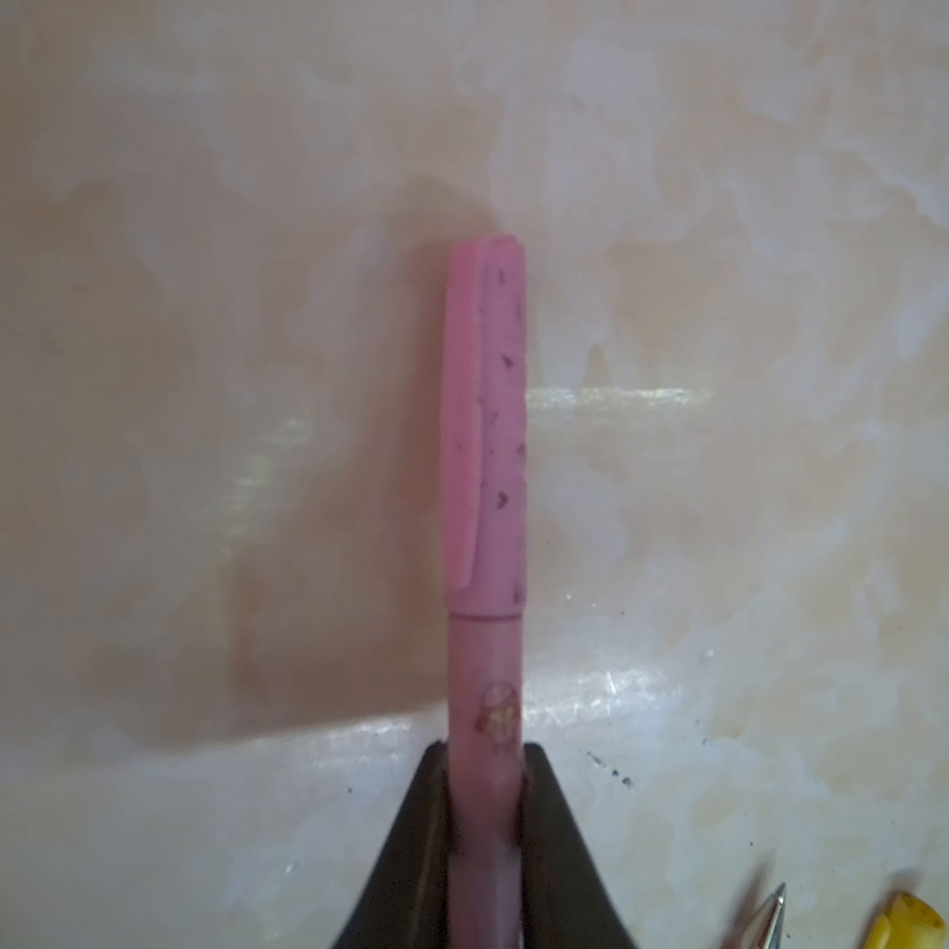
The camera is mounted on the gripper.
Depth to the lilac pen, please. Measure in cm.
7.5 cm

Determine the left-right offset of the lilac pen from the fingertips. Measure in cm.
right by 0.2 cm

